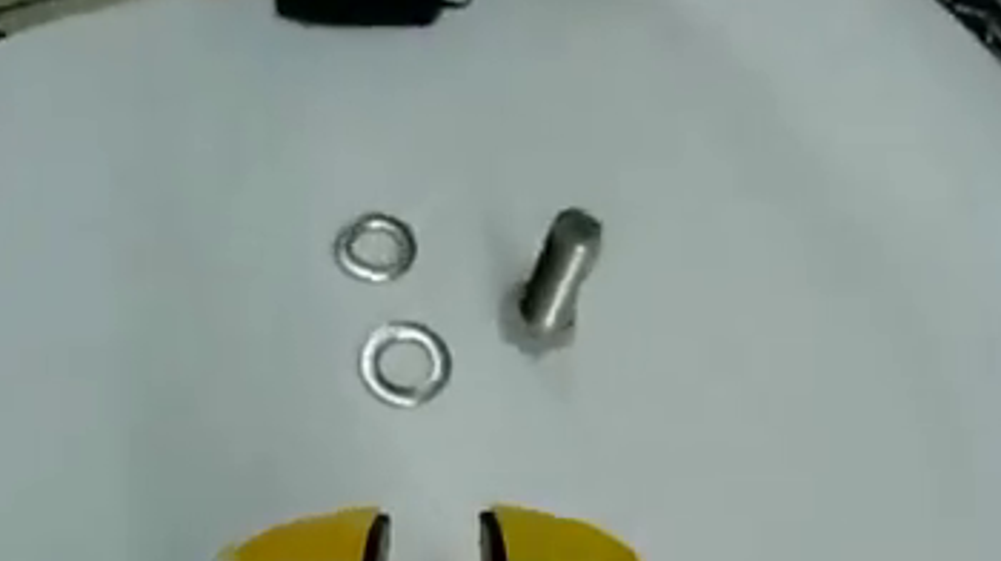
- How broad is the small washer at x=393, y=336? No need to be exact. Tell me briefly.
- 4 cm
